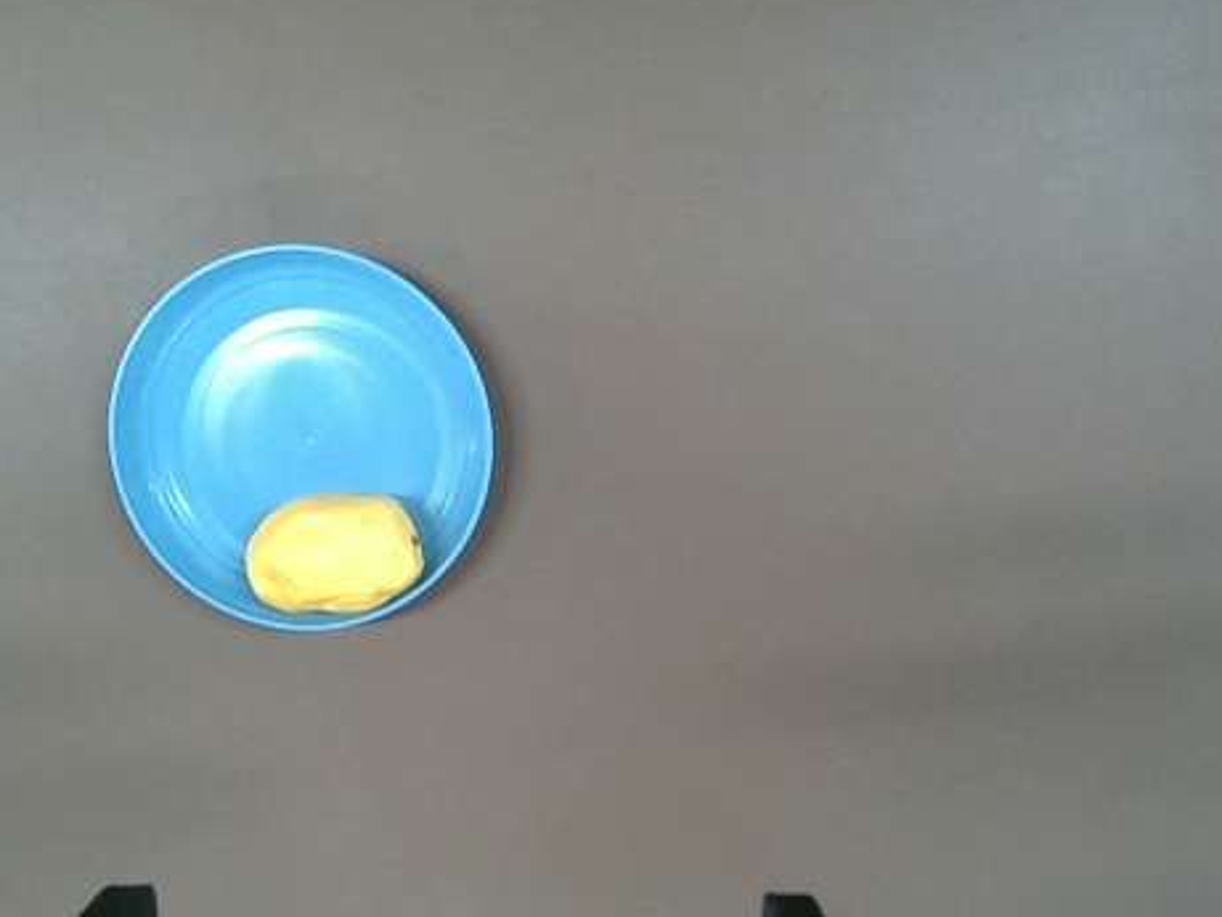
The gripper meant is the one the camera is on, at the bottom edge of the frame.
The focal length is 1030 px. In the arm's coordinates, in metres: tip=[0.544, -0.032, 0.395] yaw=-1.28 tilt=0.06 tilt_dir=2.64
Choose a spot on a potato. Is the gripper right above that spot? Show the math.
Potato: at (337, 555)
Going straight down, the gripper lands at: (542, 531)
Gap right in the image ~ -0.101 m
Gap up in the image ~ -0.004 m
Image right, in the arm's axes = (cos(yaw), sin(yaw)) = (cos(-1.28), sin(-1.28)) = (0.287, -0.958)
Image up, in the arm's axes = (-sin(yaw), cos(yaw)) = (0.958, 0.287)
Move = gap right * image right + gap up * image up = -0.101 * (0.287, -0.958) + (-0.004) * (0.958, 0.287) = (-0.033, 0.096) m
New position = tip + move = (0.544, -0.032) + (-0.033, 0.096) = (0.511, 0.064) m
Distance to move = sqrt((-0.033)**2 + 0.096**2) = 0.102 m
Lined up (within 0.02 m)? 0.102 >= 0.02, so no
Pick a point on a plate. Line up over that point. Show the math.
Plate: at (292, 375)
Going straight down, the gripper lands at: (542, 531)
Gap right in the image ~ -0.132 m
Gap up in the image ~ 0.086 m
Image right, in the arm's axes = (cos(yaw), sin(yaw)) = (cos(-1.28), sin(-1.28)) = (0.287, -0.958)
Image up, in the arm's axes = (-sin(yaw), cos(yaw)) = (0.958, 0.287)
Move = gap right * image right + gap up * image up = -0.132 * (0.287, -0.958) + 0.086 * (0.958, 0.287) = (0.045, 0.151) m
New position = tip + move = (0.544, -0.032) + (0.045, 0.151) = (0.589, 0.119) m
Distance to move = sqrt(0.045**2 + 0.151**2) = 0.158 m
Lined up before moving (within 0.02 m)? 0.158 >= 0.02, so no
